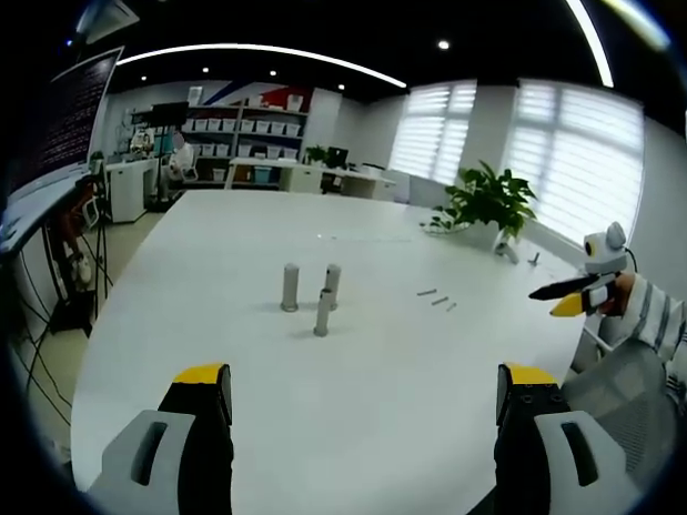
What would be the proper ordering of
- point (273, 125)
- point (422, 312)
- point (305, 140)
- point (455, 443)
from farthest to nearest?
point (305, 140) > point (273, 125) > point (422, 312) > point (455, 443)

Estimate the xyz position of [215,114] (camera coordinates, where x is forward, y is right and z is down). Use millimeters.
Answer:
(3714, -2719, -2979)

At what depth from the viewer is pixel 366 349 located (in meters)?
0.272

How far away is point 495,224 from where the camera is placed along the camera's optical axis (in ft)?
2.666

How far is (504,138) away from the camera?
6.629 ft

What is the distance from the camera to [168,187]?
2.918 metres

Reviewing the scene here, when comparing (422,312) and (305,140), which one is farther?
(305,140)

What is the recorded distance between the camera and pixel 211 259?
392mm

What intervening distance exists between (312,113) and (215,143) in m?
2.204

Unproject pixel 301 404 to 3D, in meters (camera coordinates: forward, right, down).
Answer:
(0.187, -0.042, 0.137)

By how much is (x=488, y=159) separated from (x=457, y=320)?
9.124 feet

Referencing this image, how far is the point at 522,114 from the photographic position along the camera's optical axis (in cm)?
173.5

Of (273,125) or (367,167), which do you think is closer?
(367,167)

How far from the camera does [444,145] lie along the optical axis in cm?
294.6

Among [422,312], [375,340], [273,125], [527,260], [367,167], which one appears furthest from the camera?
[273,125]

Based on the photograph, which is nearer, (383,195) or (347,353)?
(347,353)

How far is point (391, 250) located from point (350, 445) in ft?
1.634

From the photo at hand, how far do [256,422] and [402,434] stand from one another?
0.438 ft

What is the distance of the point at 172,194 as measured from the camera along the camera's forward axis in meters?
3.002

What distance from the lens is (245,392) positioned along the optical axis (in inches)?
7.26

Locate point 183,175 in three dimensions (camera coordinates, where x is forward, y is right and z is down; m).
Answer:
(3.060, -2.664, -1.356)

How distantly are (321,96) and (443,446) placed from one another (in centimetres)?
581.1

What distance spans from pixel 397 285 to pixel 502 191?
28.43 inches
